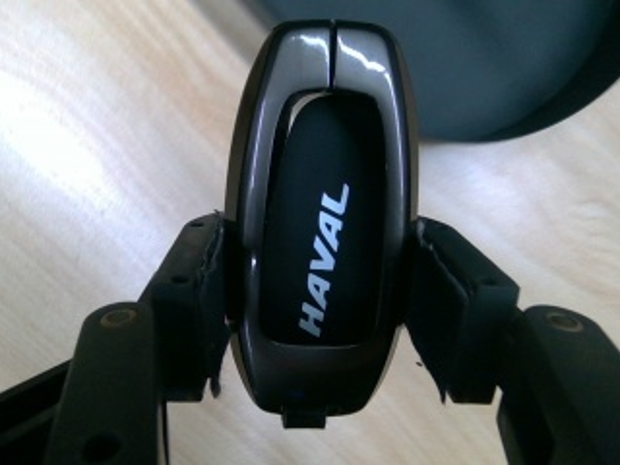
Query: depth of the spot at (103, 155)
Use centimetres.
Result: 17.2
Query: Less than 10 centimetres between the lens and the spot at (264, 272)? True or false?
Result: true
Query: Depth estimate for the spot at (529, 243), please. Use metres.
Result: 0.207
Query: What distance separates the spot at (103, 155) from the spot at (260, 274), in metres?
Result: 0.124
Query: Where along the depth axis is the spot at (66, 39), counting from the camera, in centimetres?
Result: 16.2
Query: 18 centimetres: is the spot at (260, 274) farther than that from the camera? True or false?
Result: false
